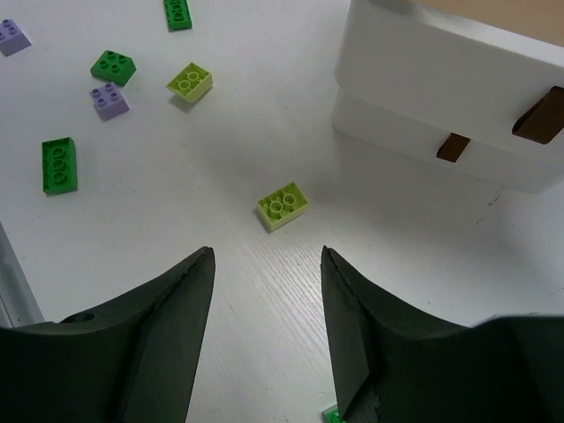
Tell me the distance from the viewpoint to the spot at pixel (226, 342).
13.2 in

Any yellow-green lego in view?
yes

